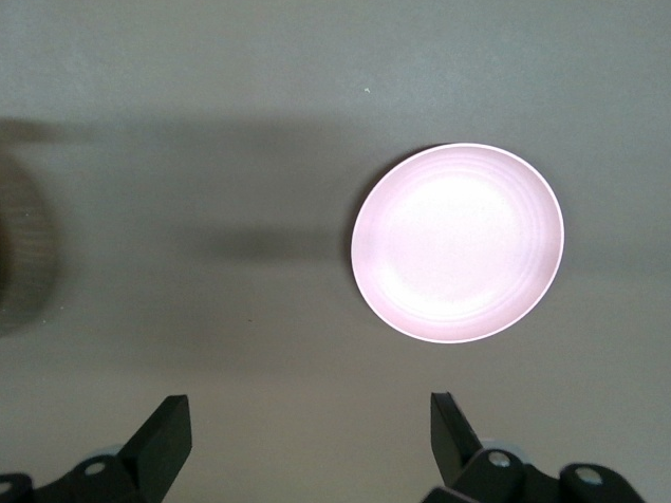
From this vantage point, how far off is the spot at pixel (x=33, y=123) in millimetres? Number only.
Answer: 383
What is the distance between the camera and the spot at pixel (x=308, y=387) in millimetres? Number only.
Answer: 467
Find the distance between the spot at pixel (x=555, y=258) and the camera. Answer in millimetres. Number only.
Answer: 383
